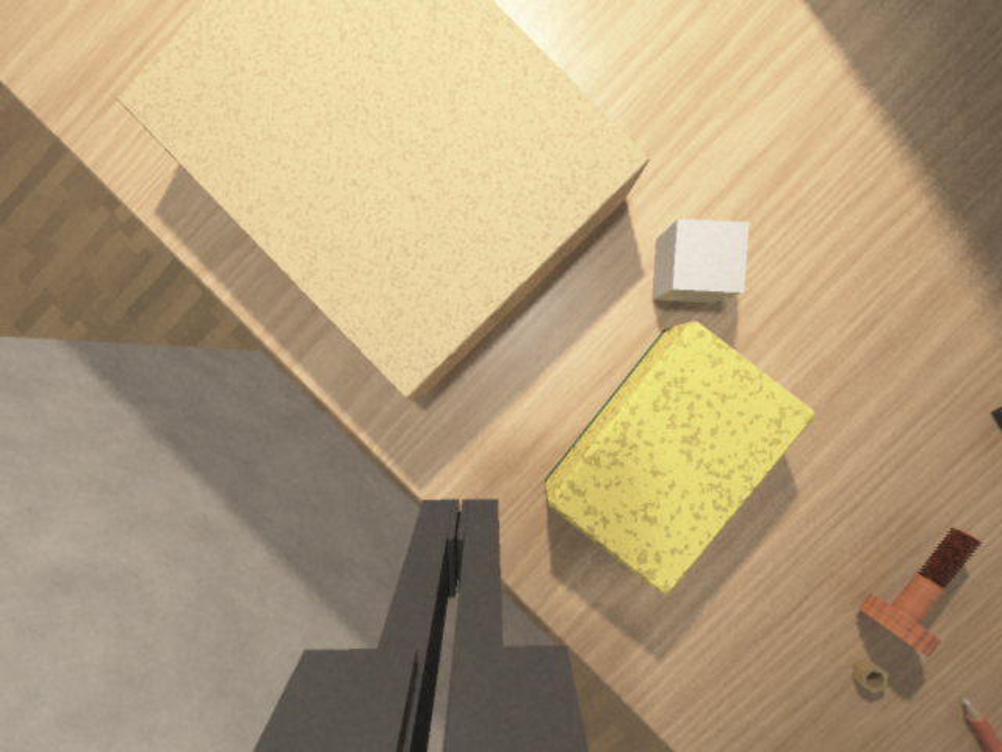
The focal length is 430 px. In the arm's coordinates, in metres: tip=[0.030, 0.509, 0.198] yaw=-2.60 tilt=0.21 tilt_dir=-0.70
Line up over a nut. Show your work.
Nut: pixel (874, 679)
Spot straight below the gripper: (486, 458)
Error right in the image ≈ 0.205 m
Error up in the image ≈ -0.114 m
Image right, in the arm's axes = (cos(yaw), sin(yaw)) = (cos(-2.60), sin(-2.60)) = (-0.857, -0.516)
Image up, in the arm's axes = (-sin(yaw), cos(yaw)) = (0.516, -0.857)
Move = error right × image right + error up × image up = 0.205 × (-0.857, -0.516) + (-0.114) × (0.516, -0.857) = (-0.235, -0.008) m
New position = tip + move = (0.030, 0.509) + (-0.235, -0.008) = (-0.205, 0.501) m
Length of the move = √((-0.235)² + (-0.008)²) = 0.235 m
Already lined up (within 0.02 m)? 0.235 ≥ 0.02, so no
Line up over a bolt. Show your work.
Bolt: pixel (922, 592)
Spot straight below the gripper: (486, 458)
Error right in the image ≈ 0.213 m
Error up in the image ≈ -0.059 m
Image right, in the arm's axes = (cos(yaw), sin(yaw)) = (cos(-2.60), sin(-2.60)) = (-0.857, -0.516)
Image up, in the arm's axes = (-sin(yaw), cos(yaw)) = (0.516, -0.857)
Move = error right × image right + error up × image up = 0.213 × (-0.857, -0.516) + (-0.059) × (0.516, -0.857) = (-0.213, -0.059) m
New position = tip + move = (0.030, 0.509) + (-0.213, -0.059) = (-0.183, 0.450) m
Length of the move = √((-0.213)² + (-0.059)²) = 0.221 m
Already lined up (within 0.02 m)? 0.221 ≥ 0.02, so no
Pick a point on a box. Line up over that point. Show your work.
Box: pixel (389, 160)
Spot straight below the gripper: (486, 458)
Error right in the image ≈ -0.039 m
Error up in the image ≈ 0.141 m
Image right, in the arm's axes = (cos(yaw), sin(yaw)) = (cos(-2.60), sin(-2.60)) = (-0.857, -0.516)
Image up, in the arm's axes = (-sin(yaw), cos(yaw)) = (0.516, -0.857)
Move = error right × image right + error up × image up = -0.039 × (-0.857, -0.516) + 0.141 × (0.516, -0.857) = (0.106, -0.101) m
New position = tip + move = (0.030, 0.509) + (0.106, -0.101) = (0.136, 0.408) m
Length of the move = √(0.106² + (-0.101)²) = 0.146 m
Already lined up (within 0.02 m)? 0.146 ≥ 0.02, so no
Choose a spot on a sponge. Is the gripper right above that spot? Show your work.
Sponge: pixel (675, 453)
Spot straight below the gripper: (486, 458)
Error right in the image ≈ 0.088 m
Error up in the image ≈ 0.011 m
Image right, in the arm's axes = (cos(yaw), sin(yaw)) = (cos(-2.60), sin(-2.60)) = (-0.857, -0.516)
Image up, in the arm's axes = (-sin(yaw), cos(yaw)) = (0.516, -0.857)
Move = error right × image right + error up × image up = 0.088 × (-0.857, -0.516) + 0.011 × (0.516, -0.857) = (-0.070, -0.055) m
New position = tip + move = (0.030, 0.509) + (-0.070, -0.055) = (-0.040, 0.454) m
Length of the move = √((-0.070)² + (-0.055)²) = 0.089 m
Lined up (within 0.02 m)? 0.089 ≥ 0.02, so no
